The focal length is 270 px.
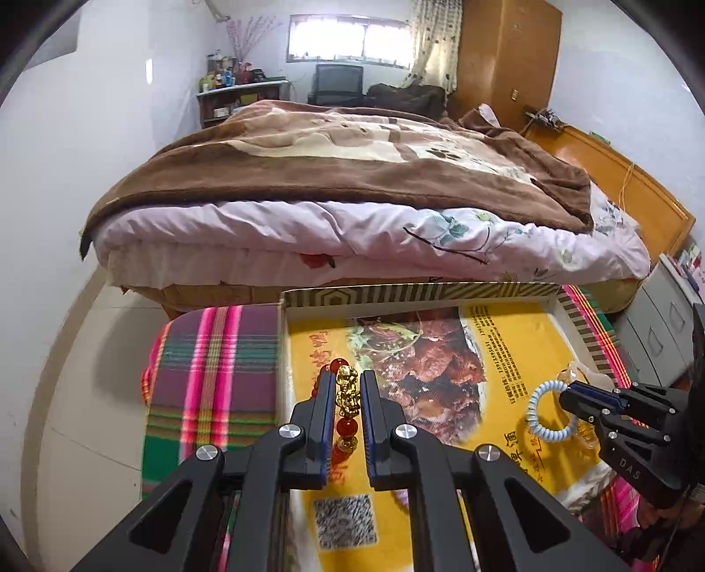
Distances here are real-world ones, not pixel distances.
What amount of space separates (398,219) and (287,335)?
347 millimetres

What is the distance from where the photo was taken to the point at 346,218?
1.540ft

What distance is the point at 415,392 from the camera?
0.201 meters

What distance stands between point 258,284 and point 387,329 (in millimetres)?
363

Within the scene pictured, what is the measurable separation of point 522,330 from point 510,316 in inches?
0.86

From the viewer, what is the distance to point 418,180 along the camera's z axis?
2.030 feet

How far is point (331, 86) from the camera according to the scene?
70.70 inches

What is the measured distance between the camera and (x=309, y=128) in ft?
2.660

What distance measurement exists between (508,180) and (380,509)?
103.8 centimetres

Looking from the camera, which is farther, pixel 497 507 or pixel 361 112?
pixel 361 112

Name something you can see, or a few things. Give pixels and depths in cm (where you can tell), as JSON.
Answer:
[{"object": "red bead bracelet", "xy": [346, 398]}, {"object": "grey cabinet", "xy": [656, 325]}, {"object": "wooden headboard", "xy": [617, 175]}, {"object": "shallow box", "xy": [396, 293], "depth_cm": 24.0}, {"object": "bed", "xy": [352, 211], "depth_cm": 47.5}, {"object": "plaid cloth", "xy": [211, 369], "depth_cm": 20.2}]

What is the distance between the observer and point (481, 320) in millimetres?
258

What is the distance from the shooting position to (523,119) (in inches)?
53.25

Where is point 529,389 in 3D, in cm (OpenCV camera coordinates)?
(16.8, 7.6, 20.4)

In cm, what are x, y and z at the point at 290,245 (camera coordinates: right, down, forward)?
(-10.7, -11.2, 47.1)

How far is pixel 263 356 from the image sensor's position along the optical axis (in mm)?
217

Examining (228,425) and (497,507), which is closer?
(497,507)

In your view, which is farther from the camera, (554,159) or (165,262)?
(554,159)
